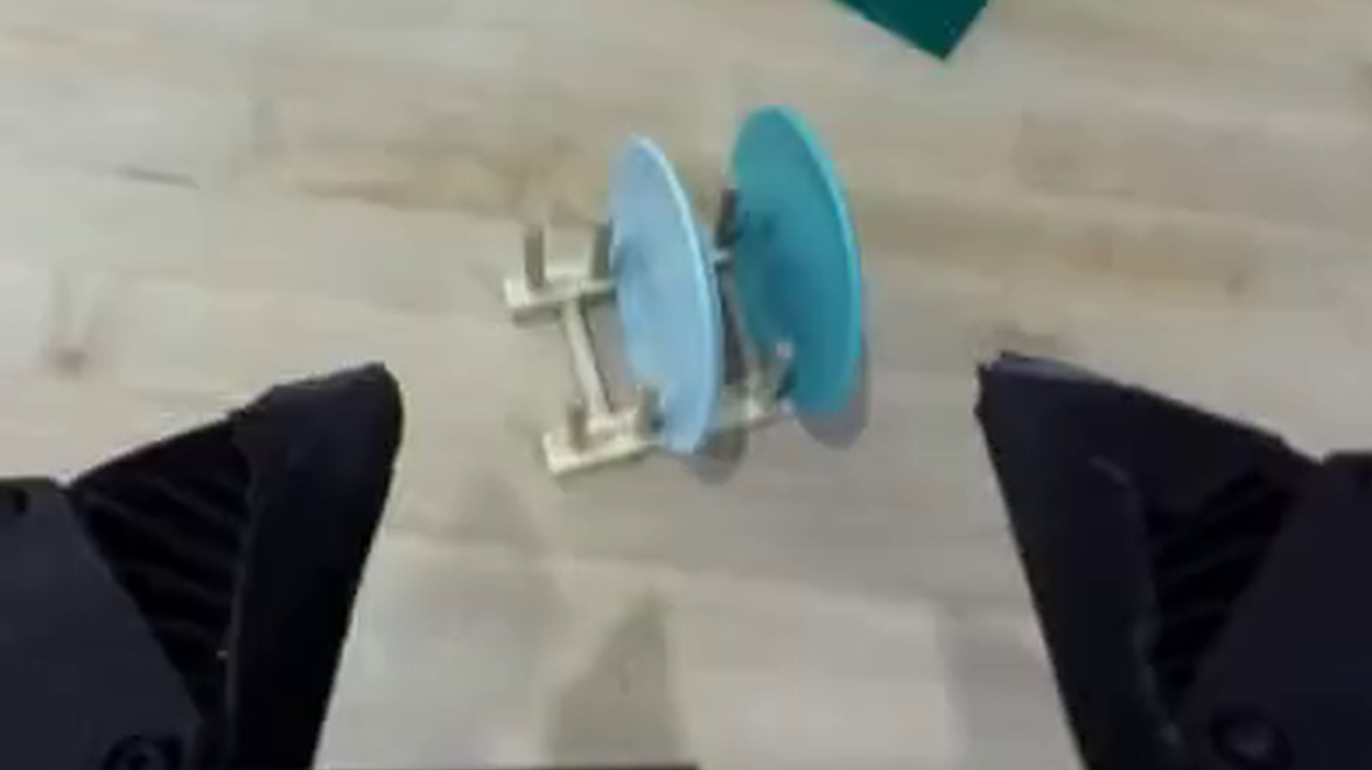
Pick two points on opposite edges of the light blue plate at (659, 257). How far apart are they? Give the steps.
Actual size ≈ 11.0 cm
Opposite edges: (639, 137), (695, 451)
Size in pixels = √((695 − 639)² + (451 − 137)²) = 319 px
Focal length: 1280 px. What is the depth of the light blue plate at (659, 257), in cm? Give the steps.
Depth = focal length × actual size / size in pixels = 1280 × 11.0 / 319 = 44.1 cm
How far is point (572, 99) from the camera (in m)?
0.56
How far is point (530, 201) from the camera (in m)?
0.54
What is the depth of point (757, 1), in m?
0.59
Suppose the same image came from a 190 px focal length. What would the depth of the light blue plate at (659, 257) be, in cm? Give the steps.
Depth = focal length × actual size / size in pixels = 190 × 11.0 / 319 = 6.6 cm
